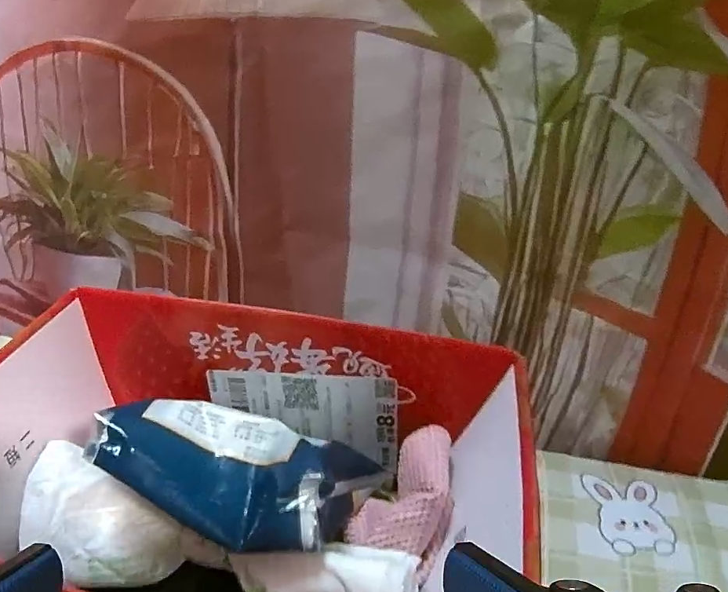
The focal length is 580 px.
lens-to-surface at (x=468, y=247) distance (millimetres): 502
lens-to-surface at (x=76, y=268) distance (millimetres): 639
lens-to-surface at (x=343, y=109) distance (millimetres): 481
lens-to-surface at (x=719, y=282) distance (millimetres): 432
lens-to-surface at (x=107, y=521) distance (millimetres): 278
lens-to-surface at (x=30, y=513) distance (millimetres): 268
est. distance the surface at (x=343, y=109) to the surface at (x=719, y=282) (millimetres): 345
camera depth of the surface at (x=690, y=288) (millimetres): 443
